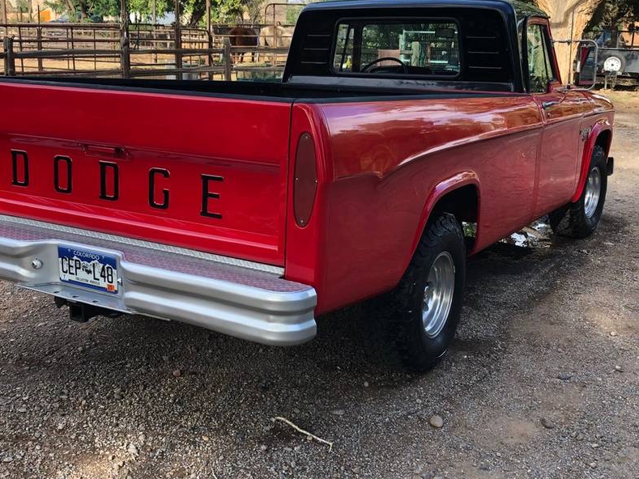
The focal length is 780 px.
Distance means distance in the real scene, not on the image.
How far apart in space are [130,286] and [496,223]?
2.23 m

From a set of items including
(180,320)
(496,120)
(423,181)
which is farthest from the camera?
(496,120)

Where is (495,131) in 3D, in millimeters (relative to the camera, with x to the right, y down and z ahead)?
(909, -559, 4062)

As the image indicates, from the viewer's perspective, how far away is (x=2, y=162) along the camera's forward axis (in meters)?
3.52

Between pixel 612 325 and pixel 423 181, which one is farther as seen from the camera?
pixel 612 325

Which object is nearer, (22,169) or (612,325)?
(22,169)

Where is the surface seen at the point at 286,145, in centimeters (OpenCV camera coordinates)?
(-12, -33, 274)

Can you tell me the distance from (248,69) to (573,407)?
14.4 metres

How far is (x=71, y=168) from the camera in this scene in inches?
130

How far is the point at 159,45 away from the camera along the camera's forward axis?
2981 centimetres

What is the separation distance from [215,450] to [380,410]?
0.81m

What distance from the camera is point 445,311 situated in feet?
13.2

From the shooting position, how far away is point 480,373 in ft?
13.0

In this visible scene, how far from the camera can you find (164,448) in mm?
3167

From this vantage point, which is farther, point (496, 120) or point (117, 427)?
point (496, 120)

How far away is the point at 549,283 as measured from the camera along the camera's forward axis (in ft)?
17.8

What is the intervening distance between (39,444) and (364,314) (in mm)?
1521

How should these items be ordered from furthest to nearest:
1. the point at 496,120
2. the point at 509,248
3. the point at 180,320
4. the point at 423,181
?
the point at 509,248
the point at 496,120
the point at 423,181
the point at 180,320

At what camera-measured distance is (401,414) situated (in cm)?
352

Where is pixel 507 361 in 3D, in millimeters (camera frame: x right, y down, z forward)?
(991, 645, 4117)

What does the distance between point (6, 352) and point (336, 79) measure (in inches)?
106

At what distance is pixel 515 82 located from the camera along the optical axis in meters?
4.61

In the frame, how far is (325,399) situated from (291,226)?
1172 millimetres
